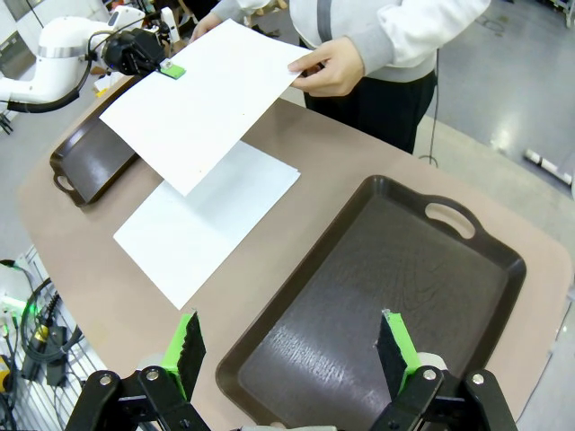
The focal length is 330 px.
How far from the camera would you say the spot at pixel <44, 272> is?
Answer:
It's 69.6 centimetres away.
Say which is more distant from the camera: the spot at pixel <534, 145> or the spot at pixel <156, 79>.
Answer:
The spot at pixel <534, 145> is further.
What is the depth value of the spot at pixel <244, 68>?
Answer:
The depth is 46.2 centimetres.
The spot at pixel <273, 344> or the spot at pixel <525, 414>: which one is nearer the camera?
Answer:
It's the spot at pixel <273, 344>.
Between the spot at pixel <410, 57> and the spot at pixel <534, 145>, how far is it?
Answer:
My estimate is 168.4 centimetres.
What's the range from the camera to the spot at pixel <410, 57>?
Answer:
Estimated at 44.2 centimetres.
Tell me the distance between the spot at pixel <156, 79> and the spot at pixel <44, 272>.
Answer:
Around 63.4 centimetres.
